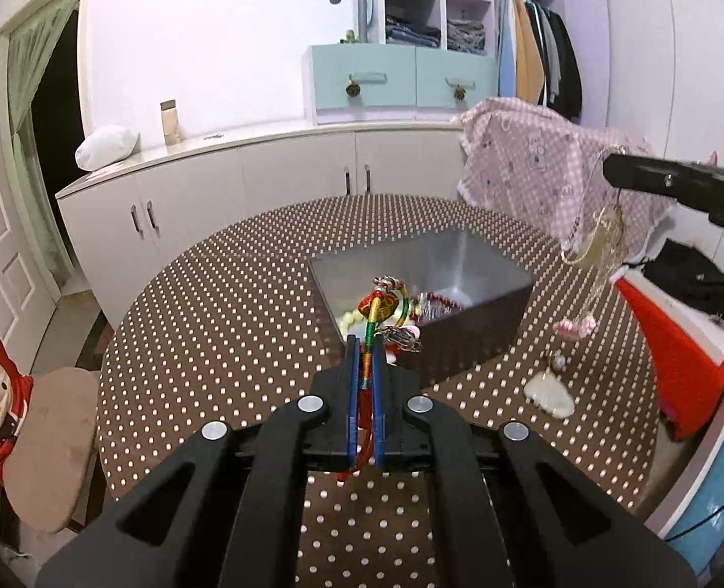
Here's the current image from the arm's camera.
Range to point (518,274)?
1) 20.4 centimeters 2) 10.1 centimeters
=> 1
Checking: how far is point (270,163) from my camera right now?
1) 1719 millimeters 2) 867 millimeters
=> 2
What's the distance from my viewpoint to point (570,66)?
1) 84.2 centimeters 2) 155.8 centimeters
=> 1
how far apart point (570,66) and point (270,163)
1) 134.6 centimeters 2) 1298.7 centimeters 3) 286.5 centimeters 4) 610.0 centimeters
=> 1
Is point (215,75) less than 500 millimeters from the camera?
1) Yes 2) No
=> 2
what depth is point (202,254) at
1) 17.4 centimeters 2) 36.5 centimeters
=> 2
